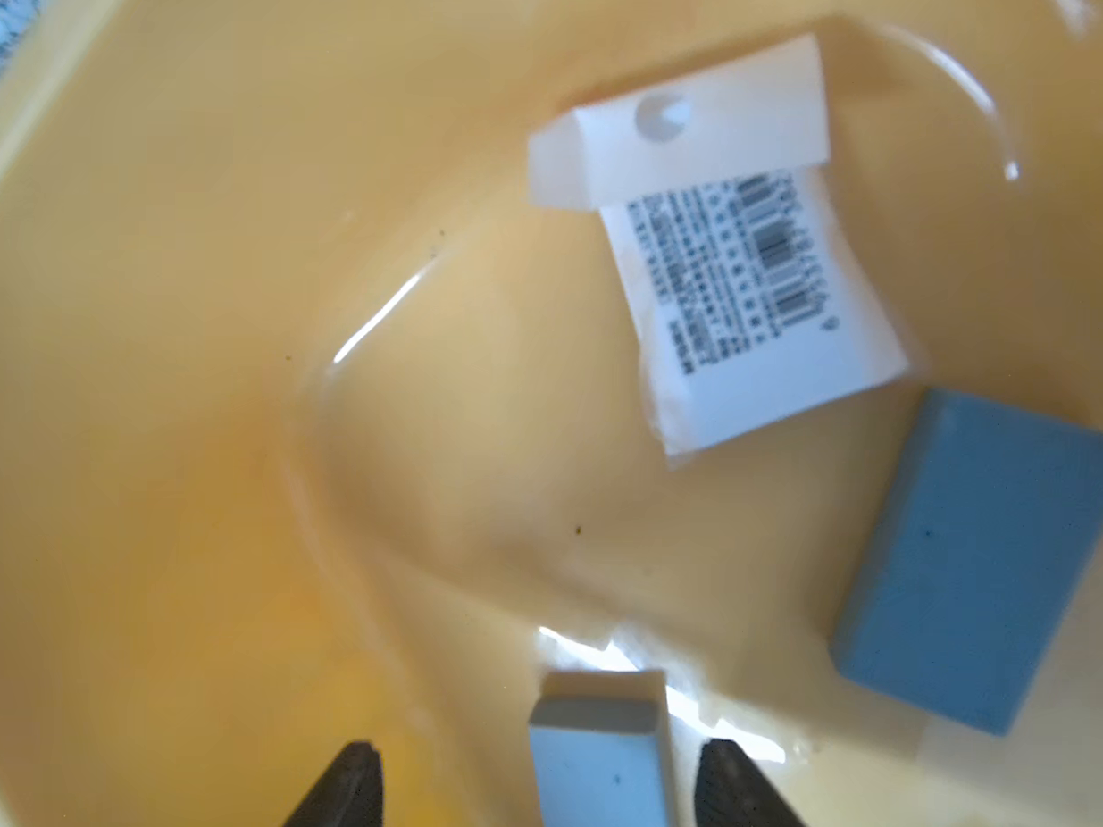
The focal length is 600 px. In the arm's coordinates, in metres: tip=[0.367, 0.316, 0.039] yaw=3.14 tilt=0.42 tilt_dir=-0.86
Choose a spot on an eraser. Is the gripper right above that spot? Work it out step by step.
Eraser: at (610, 820)
Spot straight below the gripper: (553, 715)
Error right in the picture ≈ 0.011 m
Error up in the picture ≈ -0.018 m
Picture right, in the arm's axes = (cos(yaw), sin(yaw)) = (cos(3.14), sin(3.14)) = (-1.000, 0.002)
Picture up, in the arm's axes = (-sin(yaw), cos(yaw)) = (-0.002, -1.000)
Move = error right × picture right + error up × picture up = 0.011 × (-1.000, 0.002) + (-0.018) × (-0.002, -1.000) = (-0.011, 0.018) m
Goal = tip + move = (0.367, 0.316) + (-0.011, 0.018) = (0.356, 0.334) m
Distance to move = √((-0.011)² + 0.018²) = 0.021 m
Lined up (within 0.02 m)? 0.021 ≥ 0.02, so no
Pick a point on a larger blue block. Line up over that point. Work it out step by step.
Larger blue block: at (981, 556)
Spot straight below the gripper: (553, 715)
Error right in the picture ≈ 0.062 m
Error up in the picture ≈ 0.036 m
Picture right, in the arm's axes = (cos(yaw), sin(yaw)) = (cos(3.14), sin(3.14)) = (-1.000, 0.002)
Picture up, in the arm's axes = (-sin(yaw), cos(yaw)) = (-0.002, -1.000)
Move = error right × picture right + error up × picture up = 0.062 × (-1.000, 0.002) + 0.036 × (-0.002, -1.000) = (-0.062, -0.036) m
Goal = tip + move = (0.367, 0.316) + (-0.062, -0.036) = (0.305, 0.280) m
Distance to move = √((-0.062)² + (-0.036)²) = 0.072 m
Lined up already (within 0.02 m)? 0.072 ≥ 0.02, so no
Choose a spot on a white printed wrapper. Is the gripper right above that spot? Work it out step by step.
White printed wrapper: at (748, 297)
Spot straight below the gripper: (553, 715)
Error right in the picture ≈ 0.029 m
Error up in the picture ≈ 0.070 m
Picture right, in the arm's axes = (cos(yaw), sin(yaw)) = (cos(3.14), sin(3.14)) = (-1.000, 0.002)
Picture up, in the arm's axes = (-sin(yaw), cos(yaw)) = (-0.002, -1.000)
Move = error right × picture right + error up × picture up = 0.029 × (-1.000, 0.002) + 0.070 × (-0.002, -1.000) = (-0.029, -0.070) m
Goal = tip + move = (0.367, 0.316) + (-0.029, -0.070) = (0.338, 0.246) m
Distance to move = √((-0.029)² + (-0.070)²) = 0.076 m
Lined up (within 0.02 m)? 0.076 ≥ 0.02, so no
